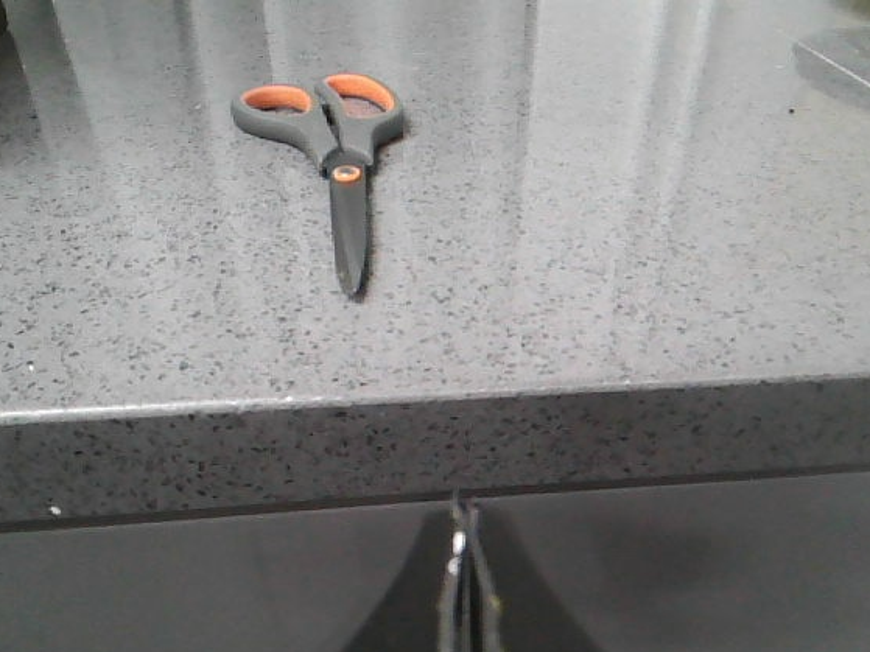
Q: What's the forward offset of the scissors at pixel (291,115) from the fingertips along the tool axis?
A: Estimated 27.0 centimeters.
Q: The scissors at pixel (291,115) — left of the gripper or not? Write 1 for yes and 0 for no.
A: 1
